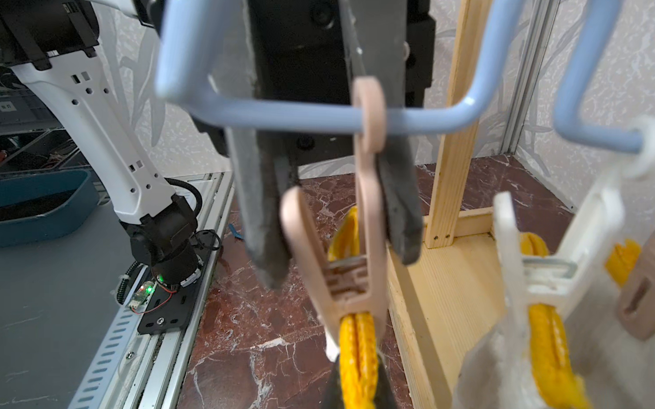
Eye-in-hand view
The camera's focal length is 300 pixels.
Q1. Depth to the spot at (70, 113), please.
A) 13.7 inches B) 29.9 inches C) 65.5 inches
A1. A

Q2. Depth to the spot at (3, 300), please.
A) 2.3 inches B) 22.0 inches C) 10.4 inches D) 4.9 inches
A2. B

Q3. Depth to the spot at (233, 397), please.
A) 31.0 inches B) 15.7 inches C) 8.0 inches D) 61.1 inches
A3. B

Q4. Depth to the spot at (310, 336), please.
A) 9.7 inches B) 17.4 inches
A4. B

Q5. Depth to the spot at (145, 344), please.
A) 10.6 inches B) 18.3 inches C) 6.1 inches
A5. B

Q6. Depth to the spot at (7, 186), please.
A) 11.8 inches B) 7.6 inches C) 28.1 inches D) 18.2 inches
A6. C

